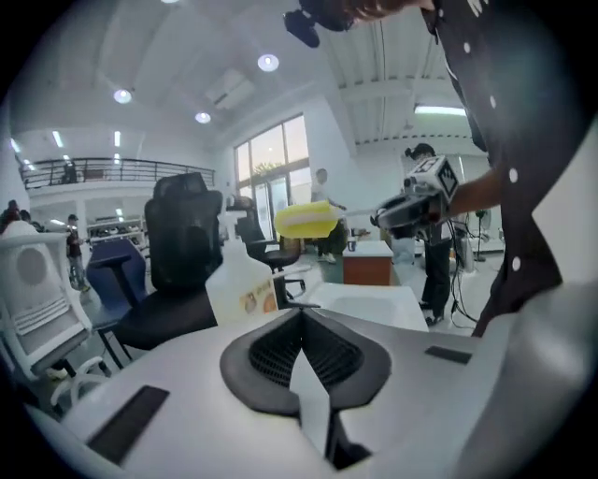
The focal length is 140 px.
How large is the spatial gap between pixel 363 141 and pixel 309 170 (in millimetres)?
1594

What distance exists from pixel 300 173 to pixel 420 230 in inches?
163.26

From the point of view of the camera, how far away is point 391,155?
2.792 m

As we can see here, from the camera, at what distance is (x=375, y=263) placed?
1.033 metres

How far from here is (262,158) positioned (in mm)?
4367

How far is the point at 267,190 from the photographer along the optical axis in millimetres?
4537

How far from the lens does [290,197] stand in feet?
13.706

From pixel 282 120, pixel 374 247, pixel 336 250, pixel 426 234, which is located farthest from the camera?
pixel 282 120

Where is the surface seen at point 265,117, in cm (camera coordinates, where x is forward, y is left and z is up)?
(357.0, 108.5, 386.5)

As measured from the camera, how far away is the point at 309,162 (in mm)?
3623

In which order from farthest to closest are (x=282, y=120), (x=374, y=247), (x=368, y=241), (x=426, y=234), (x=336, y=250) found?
(x=282, y=120) → (x=336, y=250) → (x=368, y=241) → (x=374, y=247) → (x=426, y=234)

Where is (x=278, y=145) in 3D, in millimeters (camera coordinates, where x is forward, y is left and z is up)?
(4004, 681, 3017)

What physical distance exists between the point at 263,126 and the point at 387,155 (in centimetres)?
400.6

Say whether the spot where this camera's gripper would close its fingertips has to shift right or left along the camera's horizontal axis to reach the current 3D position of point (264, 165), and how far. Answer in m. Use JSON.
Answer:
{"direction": "left", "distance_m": 1.199}

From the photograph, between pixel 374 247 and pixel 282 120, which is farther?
pixel 282 120

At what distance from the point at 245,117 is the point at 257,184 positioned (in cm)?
227.1

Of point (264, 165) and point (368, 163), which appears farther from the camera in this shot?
point (264, 165)

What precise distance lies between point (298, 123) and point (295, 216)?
4888 millimetres

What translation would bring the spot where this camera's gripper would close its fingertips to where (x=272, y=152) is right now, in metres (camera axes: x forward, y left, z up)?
(4.042, 0.920, 2.930)

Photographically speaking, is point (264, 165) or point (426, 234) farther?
point (264, 165)

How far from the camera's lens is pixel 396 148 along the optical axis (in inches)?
106.14

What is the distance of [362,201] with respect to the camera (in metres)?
3.299

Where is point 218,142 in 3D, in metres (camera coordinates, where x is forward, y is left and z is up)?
(4.211, 3.054, 3.615)

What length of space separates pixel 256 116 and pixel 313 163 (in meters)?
2.429

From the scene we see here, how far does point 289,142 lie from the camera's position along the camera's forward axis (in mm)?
3831

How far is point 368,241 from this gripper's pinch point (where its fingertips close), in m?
1.644
